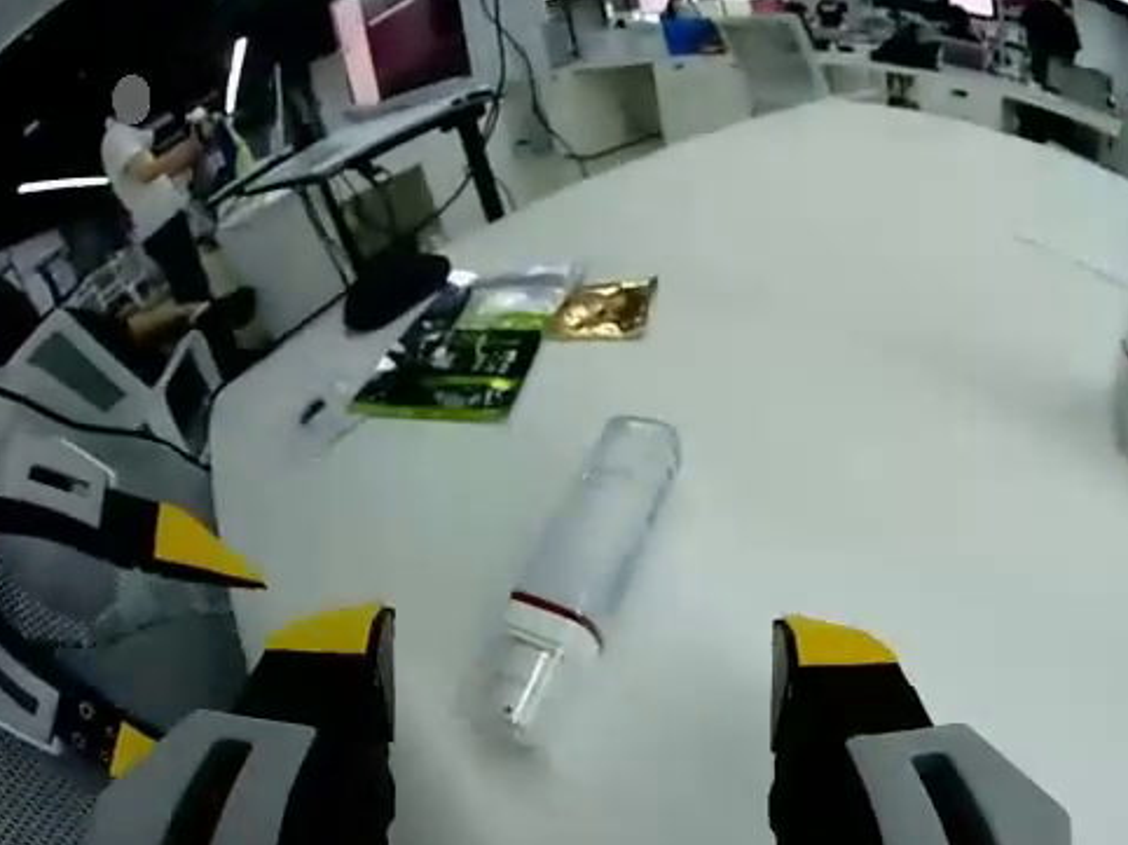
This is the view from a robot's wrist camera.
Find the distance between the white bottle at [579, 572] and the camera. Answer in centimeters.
14 cm from the camera.
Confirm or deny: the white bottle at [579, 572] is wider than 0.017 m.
Yes.
